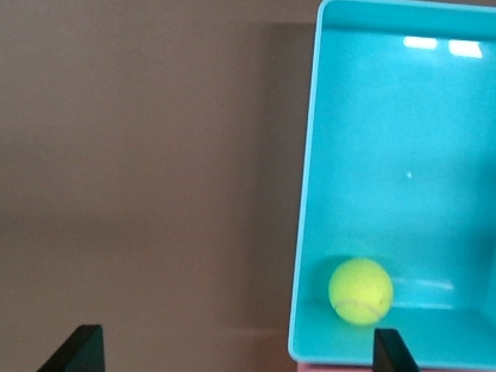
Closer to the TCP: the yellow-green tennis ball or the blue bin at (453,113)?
the yellow-green tennis ball
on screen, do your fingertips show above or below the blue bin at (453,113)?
below
